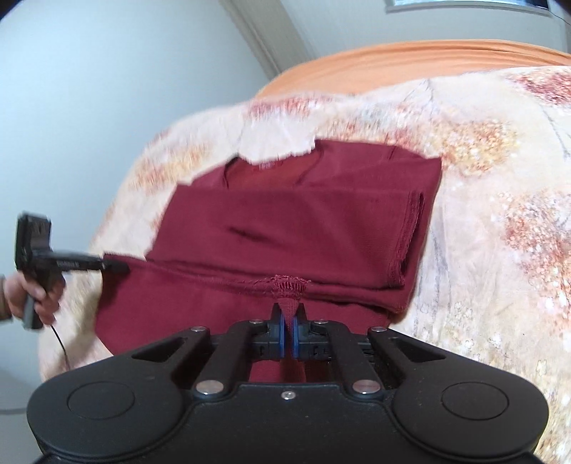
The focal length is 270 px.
Q1. I'm trying to tell which is farther from the camera, point 304,191 or point 350,254.
A1. point 304,191

Q2. In terms of distance from the camera, does point 233,89 exceed point 486,324? Answer yes or no.
A2. yes

Q3. Point 90,184 or point 190,348, farther from camera?
A3. point 90,184

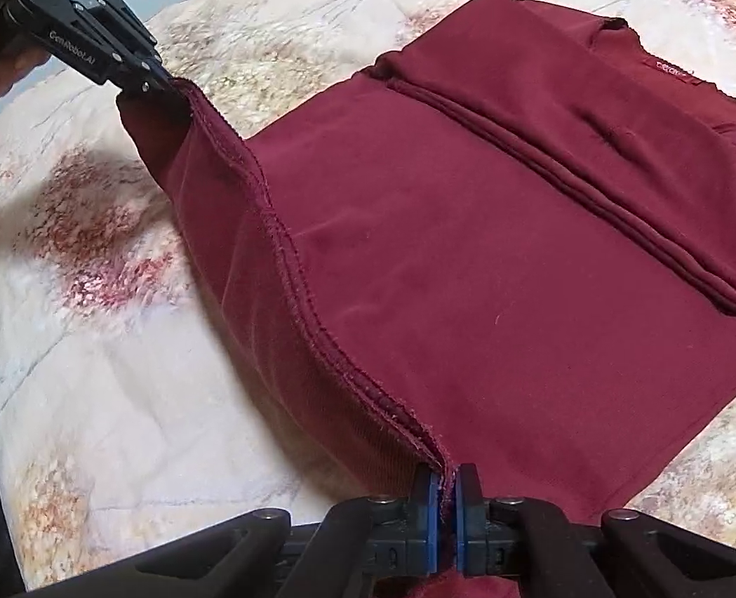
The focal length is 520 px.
Q4. I'm trying to tell which is farther from the camera, point 64,124 or point 472,187.
A4. point 64,124

Q5. In terms of distance from the camera, does point 145,55 exceed point 115,245? Answer yes or no.
A5. no

Q6. Point 518,488 or point 512,309, farther from camera?
A6. point 512,309

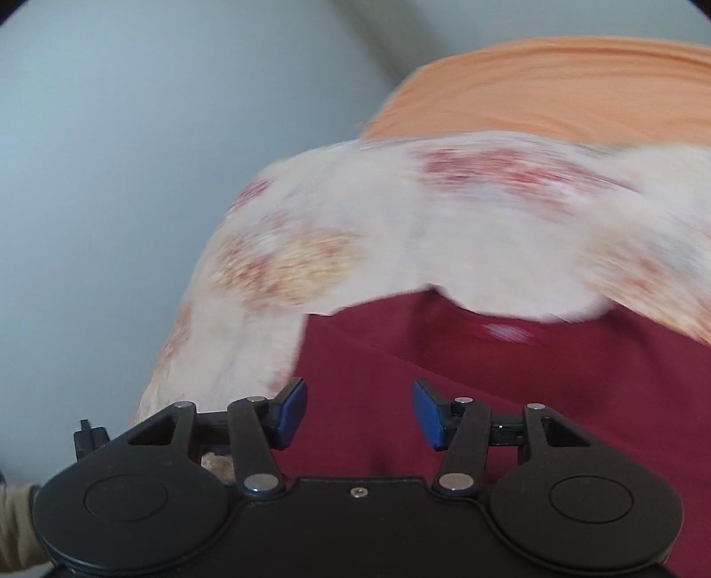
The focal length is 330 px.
Q7. I'm trying to tell which is farther from the camera, point 517,110 or point 363,228.
A7. point 517,110

Q8. In terms of distance from the camera, does point 452,457 exceed point 434,414? Answer yes or no.
A8. no

Q9. Point 596,220 or point 337,206, farther from camera?
A9. point 337,206

